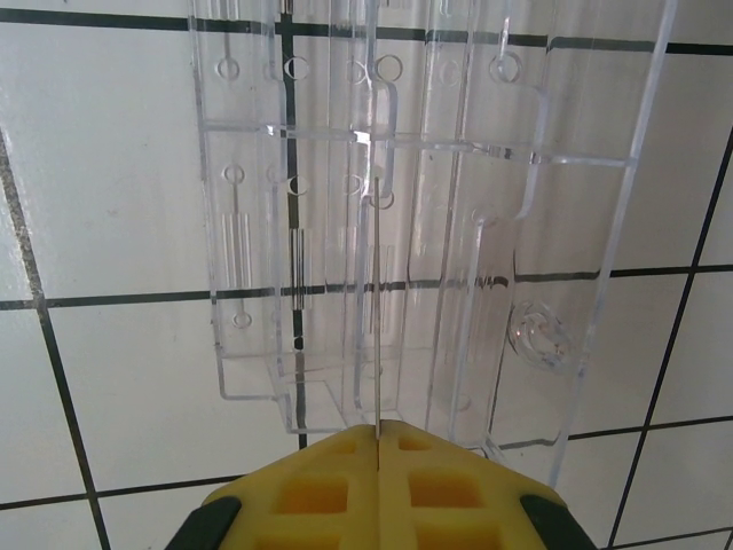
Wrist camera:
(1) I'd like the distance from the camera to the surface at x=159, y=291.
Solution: 183mm.
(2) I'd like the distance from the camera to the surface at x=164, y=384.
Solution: 199mm.
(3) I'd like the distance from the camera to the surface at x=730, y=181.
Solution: 214mm.
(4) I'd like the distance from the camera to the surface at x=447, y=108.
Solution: 177mm.
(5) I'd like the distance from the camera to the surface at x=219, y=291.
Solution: 188mm.
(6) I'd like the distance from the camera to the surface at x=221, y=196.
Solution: 174mm.
